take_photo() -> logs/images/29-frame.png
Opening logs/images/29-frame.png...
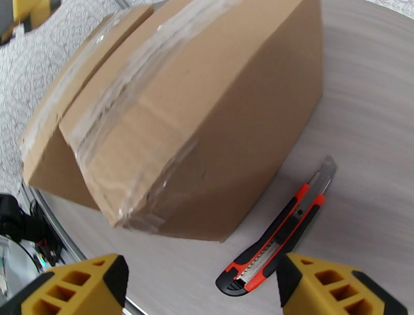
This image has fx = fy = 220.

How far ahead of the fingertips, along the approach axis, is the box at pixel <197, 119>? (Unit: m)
roughly 0.036 m

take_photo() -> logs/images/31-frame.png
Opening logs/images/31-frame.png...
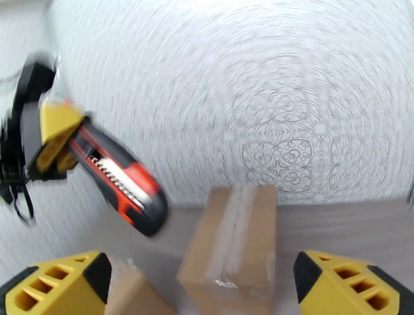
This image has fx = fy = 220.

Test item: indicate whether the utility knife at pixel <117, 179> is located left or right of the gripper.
left

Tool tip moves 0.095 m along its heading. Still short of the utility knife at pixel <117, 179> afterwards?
nope

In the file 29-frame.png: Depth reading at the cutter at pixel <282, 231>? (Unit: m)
roughly 0.193 m

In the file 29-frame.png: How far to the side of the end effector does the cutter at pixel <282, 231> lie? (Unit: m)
right: 0.074 m

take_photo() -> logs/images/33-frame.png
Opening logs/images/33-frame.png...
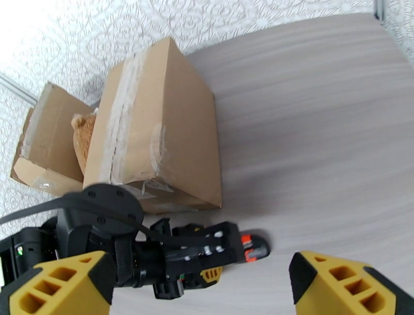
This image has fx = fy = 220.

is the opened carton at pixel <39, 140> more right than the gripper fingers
nope

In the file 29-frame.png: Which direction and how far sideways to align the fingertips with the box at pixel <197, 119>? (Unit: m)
left: 0.006 m

